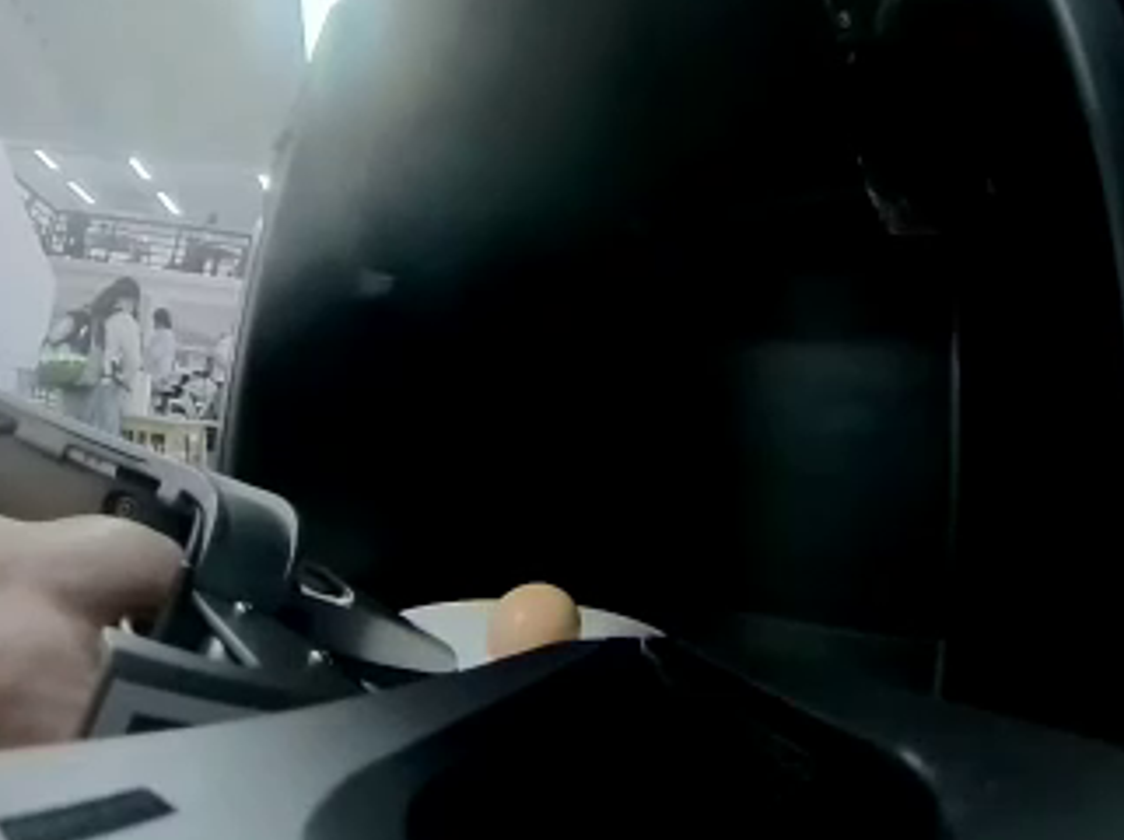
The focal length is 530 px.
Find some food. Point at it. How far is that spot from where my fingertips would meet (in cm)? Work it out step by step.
Where the fingertips would meet: at (608, 630), depth ≈ 10.7 cm
Food: at (530, 617), depth ≈ 21.9 cm
Forward = object depth − fingertip depth = 21.9 − 10.7 = 11.2 cm
Right of the fingertips ≈ -4.2 cm
Down from the fingertips ≈ 5.1 cm
Total distance = √(forward² + right² + down²) = √(11.2² + (-4.2)² + 5.1²) = 13.0 cm
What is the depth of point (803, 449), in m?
0.37
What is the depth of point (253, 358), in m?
0.22
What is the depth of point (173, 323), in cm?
316.5
